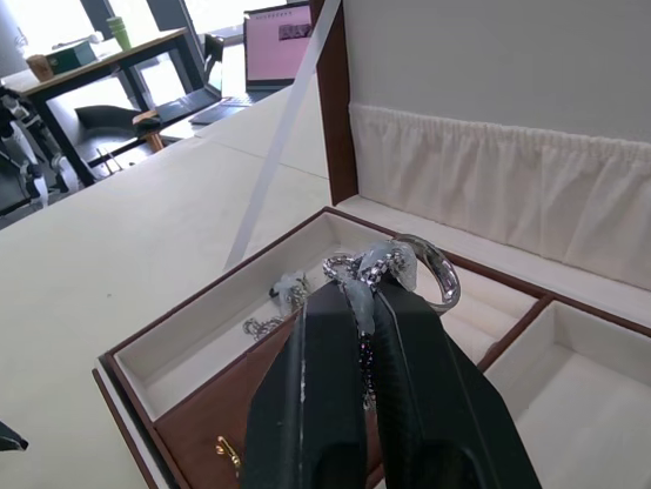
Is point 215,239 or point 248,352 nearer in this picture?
point 248,352

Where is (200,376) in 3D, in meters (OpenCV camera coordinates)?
(-0.069, 0.073, 0.249)

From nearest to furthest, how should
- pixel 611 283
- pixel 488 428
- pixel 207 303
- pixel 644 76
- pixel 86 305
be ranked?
1. pixel 488 428
2. pixel 644 76
3. pixel 611 283
4. pixel 207 303
5. pixel 86 305

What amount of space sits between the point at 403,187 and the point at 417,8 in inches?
3.63

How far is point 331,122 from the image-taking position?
283 millimetres

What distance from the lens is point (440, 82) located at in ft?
0.744

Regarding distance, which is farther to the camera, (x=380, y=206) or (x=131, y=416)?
(x=380, y=206)

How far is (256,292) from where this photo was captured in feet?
0.907

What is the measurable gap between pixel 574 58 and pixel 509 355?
0.380ft

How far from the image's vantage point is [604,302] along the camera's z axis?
0.593ft

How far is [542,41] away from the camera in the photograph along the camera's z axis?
18.3cm

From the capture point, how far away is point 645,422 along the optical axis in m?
0.161

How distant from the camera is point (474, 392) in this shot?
0.215ft

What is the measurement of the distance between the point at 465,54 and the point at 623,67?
6.7 cm

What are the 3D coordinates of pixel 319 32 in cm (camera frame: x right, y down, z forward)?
(-0.4, -11.9, 25.9)

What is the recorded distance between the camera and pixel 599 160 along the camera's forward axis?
0.178m

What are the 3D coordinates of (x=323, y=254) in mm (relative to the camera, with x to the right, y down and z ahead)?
(-1, 7, 297)

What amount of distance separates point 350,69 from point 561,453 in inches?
8.69

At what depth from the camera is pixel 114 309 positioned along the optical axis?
369 millimetres

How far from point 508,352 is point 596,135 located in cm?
9.0

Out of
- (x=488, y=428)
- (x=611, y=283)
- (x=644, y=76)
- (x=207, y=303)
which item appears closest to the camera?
(x=488, y=428)

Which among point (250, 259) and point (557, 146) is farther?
point (250, 259)

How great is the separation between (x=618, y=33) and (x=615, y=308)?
0.101 metres
